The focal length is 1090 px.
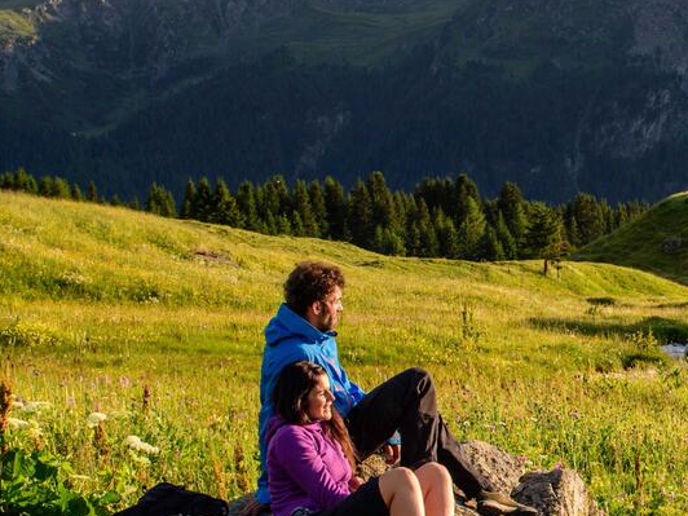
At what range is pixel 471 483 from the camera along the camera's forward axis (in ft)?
21.9

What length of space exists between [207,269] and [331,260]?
1403cm

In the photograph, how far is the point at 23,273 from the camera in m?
28.4

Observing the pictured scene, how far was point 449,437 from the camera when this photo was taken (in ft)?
22.4

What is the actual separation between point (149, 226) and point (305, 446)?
33.9 metres

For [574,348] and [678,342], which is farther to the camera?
[678,342]

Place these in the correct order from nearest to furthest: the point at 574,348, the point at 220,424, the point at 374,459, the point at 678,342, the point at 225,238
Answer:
the point at 374,459 → the point at 220,424 → the point at 574,348 → the point at 678,342 → the point at 225,238

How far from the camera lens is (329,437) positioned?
21.8 ft

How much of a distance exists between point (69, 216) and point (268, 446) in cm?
3206

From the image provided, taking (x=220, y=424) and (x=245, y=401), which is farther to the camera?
(x=245, y=401)

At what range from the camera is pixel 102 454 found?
902 centimetres

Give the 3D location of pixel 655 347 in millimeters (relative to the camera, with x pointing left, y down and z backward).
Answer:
(-7996, 2314, -27567)

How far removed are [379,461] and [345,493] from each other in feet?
5.08

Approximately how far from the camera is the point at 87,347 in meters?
21.0

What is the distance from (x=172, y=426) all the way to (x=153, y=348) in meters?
11.3

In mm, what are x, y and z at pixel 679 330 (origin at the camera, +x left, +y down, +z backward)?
(-10224, 2215, -32496)

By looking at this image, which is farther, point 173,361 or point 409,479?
point 173,361

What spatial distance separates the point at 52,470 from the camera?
258 inches

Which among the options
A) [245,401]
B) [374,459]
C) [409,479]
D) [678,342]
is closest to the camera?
[409,479]

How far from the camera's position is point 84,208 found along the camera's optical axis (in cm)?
4123

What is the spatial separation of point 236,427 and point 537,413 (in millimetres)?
3756

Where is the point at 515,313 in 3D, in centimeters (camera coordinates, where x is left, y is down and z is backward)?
(-552, 178, -3534)

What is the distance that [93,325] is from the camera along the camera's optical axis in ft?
75.9
